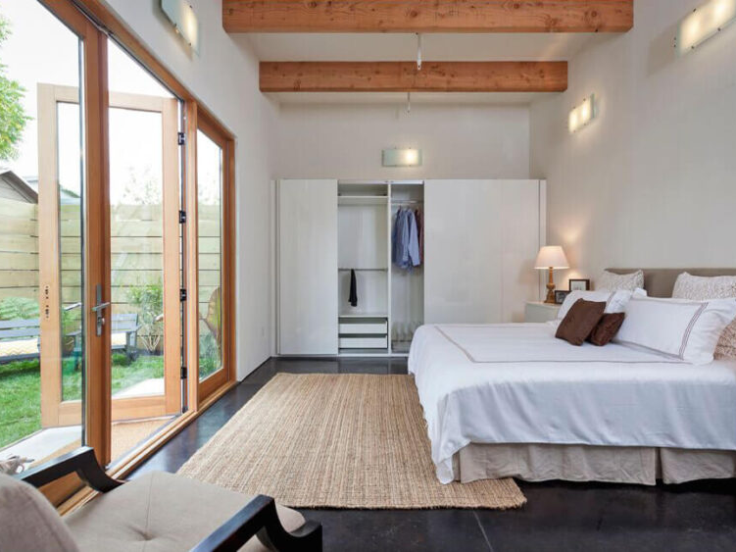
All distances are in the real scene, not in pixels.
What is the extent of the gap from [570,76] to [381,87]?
2059mm

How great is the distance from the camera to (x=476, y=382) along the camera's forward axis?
2006 millimetres

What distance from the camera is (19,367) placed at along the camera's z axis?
5.39ft

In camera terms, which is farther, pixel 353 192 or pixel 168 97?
pixel 353 192

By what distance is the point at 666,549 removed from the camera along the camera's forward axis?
5.23ft

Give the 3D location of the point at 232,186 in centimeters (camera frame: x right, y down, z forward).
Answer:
(-125, -82, 387)

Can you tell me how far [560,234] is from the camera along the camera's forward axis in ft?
15.5

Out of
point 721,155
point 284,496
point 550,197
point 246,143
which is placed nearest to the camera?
point 284,496

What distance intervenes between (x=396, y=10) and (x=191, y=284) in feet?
9.21

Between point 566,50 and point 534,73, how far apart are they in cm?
37

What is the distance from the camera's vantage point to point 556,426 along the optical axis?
6.56ft

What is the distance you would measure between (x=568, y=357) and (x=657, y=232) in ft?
5.31

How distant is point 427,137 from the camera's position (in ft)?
18.3

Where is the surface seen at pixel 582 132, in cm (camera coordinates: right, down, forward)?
(219, -146, 430)

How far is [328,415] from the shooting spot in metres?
2.97

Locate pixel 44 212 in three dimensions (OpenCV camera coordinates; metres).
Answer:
(-1.38, -0.27, 1.79)

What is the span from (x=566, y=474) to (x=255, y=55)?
4.65 metres

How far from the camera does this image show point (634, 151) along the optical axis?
345 cm

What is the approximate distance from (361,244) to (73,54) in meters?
3.89

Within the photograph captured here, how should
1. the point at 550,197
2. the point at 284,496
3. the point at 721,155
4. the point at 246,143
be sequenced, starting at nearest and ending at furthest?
1. the point at 284,496
2. the point at 721,155
3. the point at 246,143
4. the point at 550,197

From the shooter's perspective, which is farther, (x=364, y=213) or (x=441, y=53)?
(x=364, y=213)

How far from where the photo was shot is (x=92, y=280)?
2.05 meters
